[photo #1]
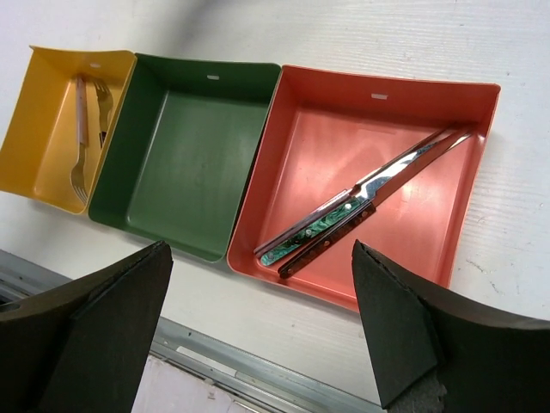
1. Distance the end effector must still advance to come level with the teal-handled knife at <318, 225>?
Roughly 4.7in.
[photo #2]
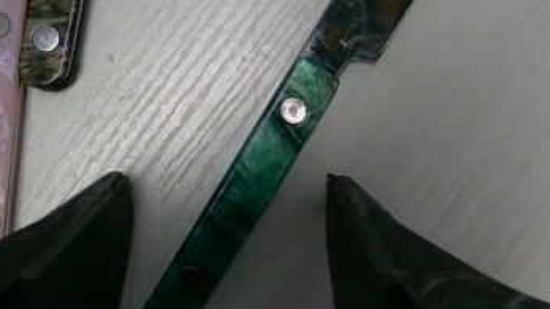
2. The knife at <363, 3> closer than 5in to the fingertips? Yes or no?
yes
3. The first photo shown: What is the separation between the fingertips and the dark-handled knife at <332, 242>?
Around 7.6in, I'd say.
